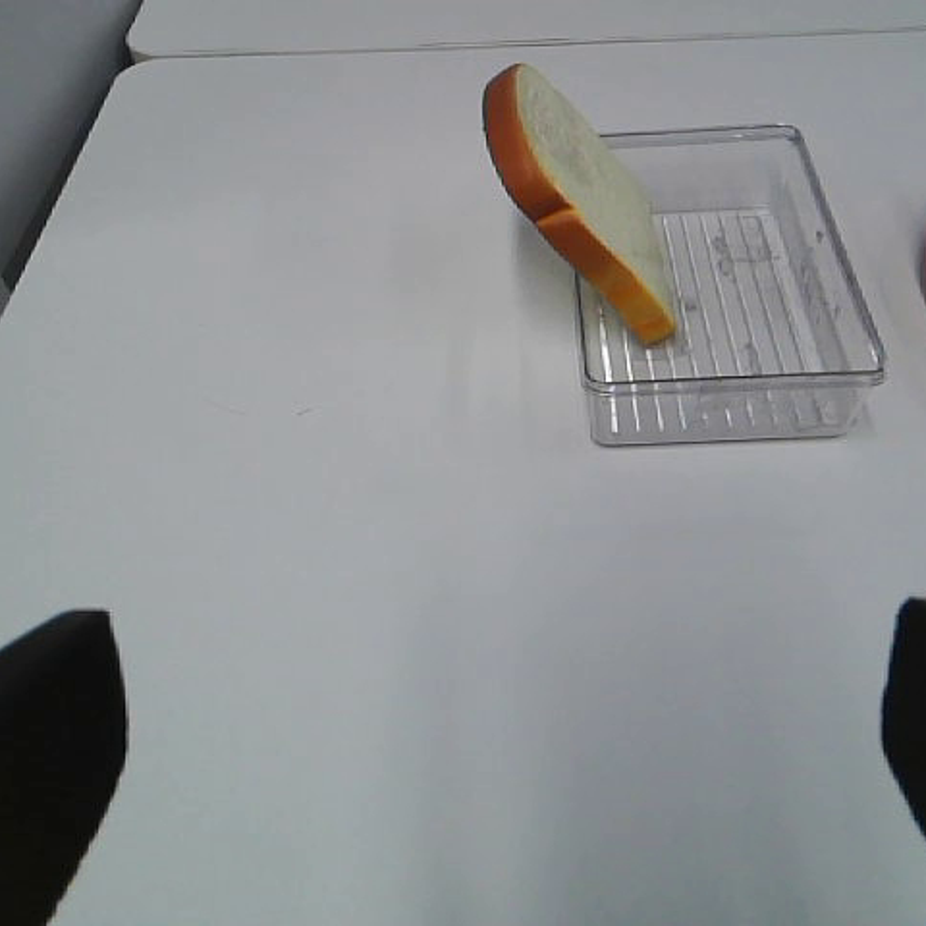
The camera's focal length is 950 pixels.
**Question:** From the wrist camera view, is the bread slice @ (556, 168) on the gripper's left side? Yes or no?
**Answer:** No.

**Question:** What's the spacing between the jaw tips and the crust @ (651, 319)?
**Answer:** That's about 373 mm.

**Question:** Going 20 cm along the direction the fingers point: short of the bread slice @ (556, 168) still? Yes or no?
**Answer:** Yes.

